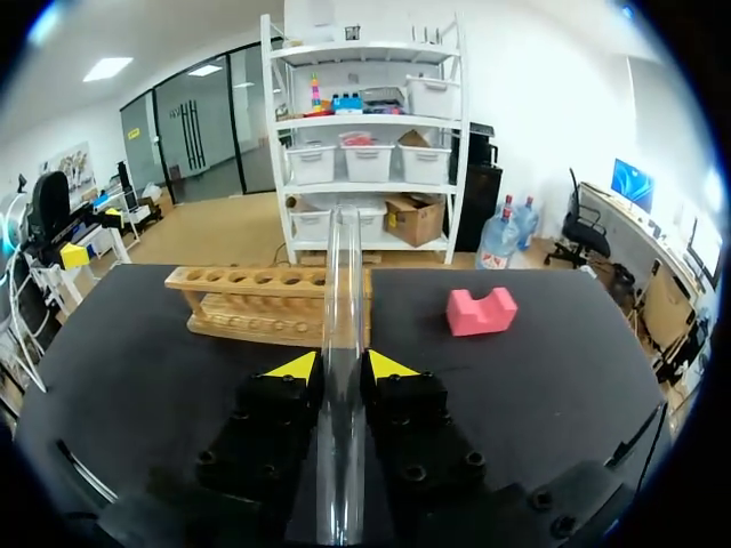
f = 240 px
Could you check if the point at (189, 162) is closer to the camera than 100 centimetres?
Nope.
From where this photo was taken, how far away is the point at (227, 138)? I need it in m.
2.820 metres.
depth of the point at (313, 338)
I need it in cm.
25.5 centimetres.
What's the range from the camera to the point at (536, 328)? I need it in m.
0.252 metres.
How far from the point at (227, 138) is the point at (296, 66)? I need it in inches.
82.2 inches.
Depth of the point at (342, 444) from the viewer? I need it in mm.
84 millimetres.
